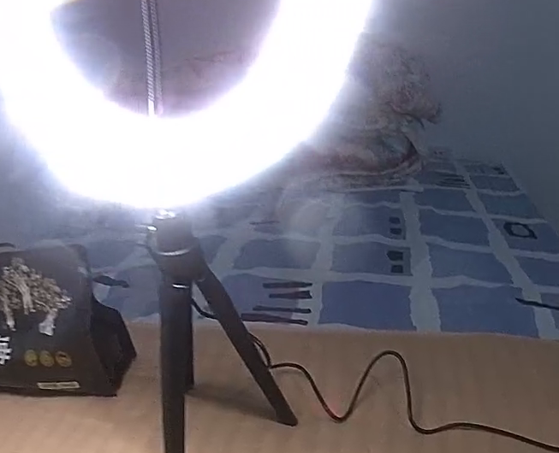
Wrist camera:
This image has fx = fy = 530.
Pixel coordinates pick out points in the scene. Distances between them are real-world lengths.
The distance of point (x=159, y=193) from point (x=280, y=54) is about 12.0 centimeters.
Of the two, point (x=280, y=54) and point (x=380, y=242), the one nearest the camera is point (x=280, y=54).
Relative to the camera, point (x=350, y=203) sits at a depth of 104.2 centimeters.
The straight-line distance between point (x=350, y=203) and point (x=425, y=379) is 60.8 centimeters.
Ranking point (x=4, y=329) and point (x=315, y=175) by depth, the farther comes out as point (x=315, y=175).
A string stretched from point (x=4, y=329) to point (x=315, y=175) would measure 77.9 centimeters.
